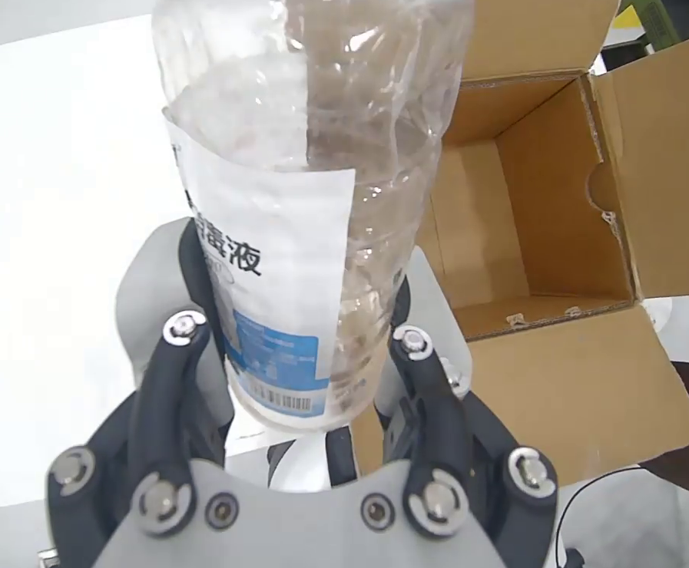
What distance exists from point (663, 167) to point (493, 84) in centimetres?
17.2

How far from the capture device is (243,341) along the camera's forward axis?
0.337 ft

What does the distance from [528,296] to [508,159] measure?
0.188m

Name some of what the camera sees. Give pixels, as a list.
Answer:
- upright clear bottle (318,97)

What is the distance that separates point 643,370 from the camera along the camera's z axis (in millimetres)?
342

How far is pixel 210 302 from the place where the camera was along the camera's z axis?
0.103 metres

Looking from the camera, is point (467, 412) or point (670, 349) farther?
point (670, 349)

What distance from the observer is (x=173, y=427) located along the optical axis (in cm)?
7.0

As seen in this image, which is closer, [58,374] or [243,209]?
[243,209]

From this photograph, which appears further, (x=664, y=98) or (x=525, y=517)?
(x=664, y=98)

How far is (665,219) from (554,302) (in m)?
0.128

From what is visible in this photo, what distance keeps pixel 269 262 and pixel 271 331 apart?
2.4 cm

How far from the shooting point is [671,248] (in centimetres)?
35.4

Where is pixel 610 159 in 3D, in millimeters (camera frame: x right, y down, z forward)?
(262, -123, 368)

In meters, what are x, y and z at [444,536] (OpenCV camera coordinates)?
(0.015, 0.039, 0.059)

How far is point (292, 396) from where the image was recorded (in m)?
0.114

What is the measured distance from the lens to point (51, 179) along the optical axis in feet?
1.348

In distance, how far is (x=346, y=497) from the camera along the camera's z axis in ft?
0.207
